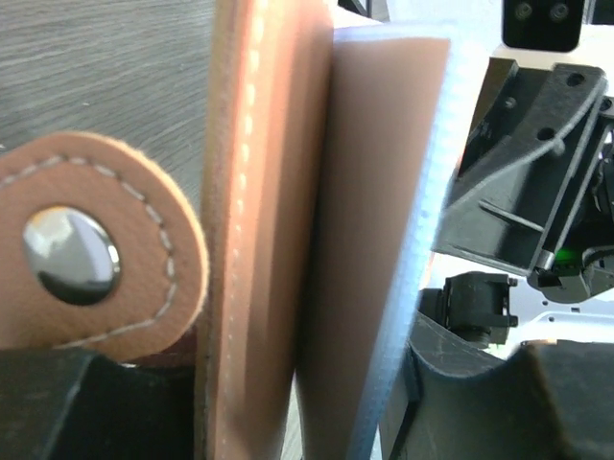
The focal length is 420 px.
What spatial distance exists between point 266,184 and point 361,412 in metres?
0.047

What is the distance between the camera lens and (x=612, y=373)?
3.1cm

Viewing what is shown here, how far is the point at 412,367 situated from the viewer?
7.4 cm

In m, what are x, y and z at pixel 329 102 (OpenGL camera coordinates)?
(0.004, 0.025, -0.080)

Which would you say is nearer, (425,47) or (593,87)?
(425,47)

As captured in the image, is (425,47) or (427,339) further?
(427,339)

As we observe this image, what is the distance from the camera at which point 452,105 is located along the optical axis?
0.182 ft

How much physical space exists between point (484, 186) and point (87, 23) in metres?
0.200

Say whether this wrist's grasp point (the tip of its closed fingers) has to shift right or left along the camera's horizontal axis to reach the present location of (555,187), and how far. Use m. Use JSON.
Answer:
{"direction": "right", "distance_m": 0.105}

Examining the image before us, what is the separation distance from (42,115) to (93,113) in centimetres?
2.4

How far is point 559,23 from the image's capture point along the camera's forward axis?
0.204m

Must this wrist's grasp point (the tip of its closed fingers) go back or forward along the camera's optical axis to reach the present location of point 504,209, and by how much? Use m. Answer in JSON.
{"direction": "forward", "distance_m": 0.026}

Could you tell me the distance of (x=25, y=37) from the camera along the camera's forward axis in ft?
0.598

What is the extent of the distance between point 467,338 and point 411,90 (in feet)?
1.516

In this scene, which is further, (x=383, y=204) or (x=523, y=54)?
(x=523, y=54)

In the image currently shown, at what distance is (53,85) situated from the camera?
0.628ft

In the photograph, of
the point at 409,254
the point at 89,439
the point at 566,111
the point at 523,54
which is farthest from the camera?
the point at 523,54

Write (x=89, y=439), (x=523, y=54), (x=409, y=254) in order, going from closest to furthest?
(x=89, y=439) < (x=409, y=254) < (x=523, y=54)

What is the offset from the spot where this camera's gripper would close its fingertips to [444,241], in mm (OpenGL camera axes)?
(47, 14, -8)

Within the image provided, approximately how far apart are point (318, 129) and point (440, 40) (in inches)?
1.15

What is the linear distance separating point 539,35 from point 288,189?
215mm

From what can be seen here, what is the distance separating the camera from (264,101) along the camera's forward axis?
0.182 ft

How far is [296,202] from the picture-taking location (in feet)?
0.248

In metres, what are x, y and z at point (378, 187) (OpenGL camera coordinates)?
(0.012, 0.007, -0.068)

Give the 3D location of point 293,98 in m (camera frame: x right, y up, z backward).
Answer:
(-0.002, 0.020, -0.063)

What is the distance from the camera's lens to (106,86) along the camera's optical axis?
0.699 ft

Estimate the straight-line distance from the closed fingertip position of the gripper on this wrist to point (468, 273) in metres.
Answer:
0.388
